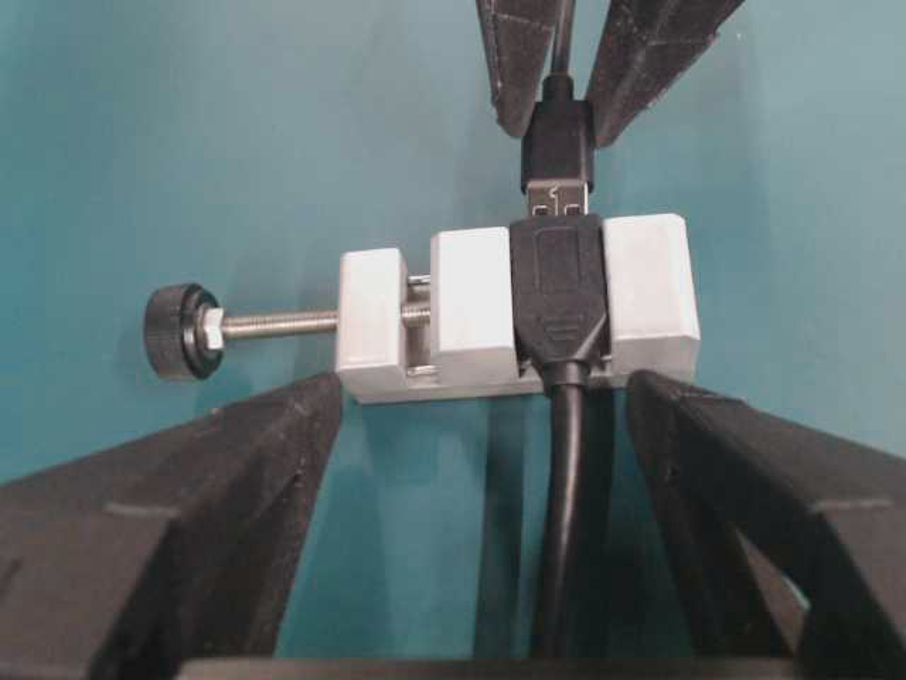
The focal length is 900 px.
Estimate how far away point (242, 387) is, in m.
0.186
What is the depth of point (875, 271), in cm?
16.9
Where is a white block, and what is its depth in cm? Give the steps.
Position in the image: (656, 333)
Edge pixels: (647, 215), (657, 371)
Size in pixels = √((657 - 647)² + (371 - 215)²) = 156 px
Real size ≈ 2.8 cm
Depth = focal length × real size / size in pixels = 900 × 2.8 / 156 = 16.2 cm
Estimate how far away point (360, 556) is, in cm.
16.6
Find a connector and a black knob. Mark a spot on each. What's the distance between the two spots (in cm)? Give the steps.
Connector: pixel (555, 251), depth ≈ 16.2 cm
Black knob: pixel (177, 350), depth ≈ 16.5 cm
Offset across the image ≈ 7.1 cm
Depth offset = 16.5 - 16.2 = 0.3 cm
Straight-line distance = √(offset across the image² + depth offset²) = √(7.1² + 0.3²) = 7.1 cm
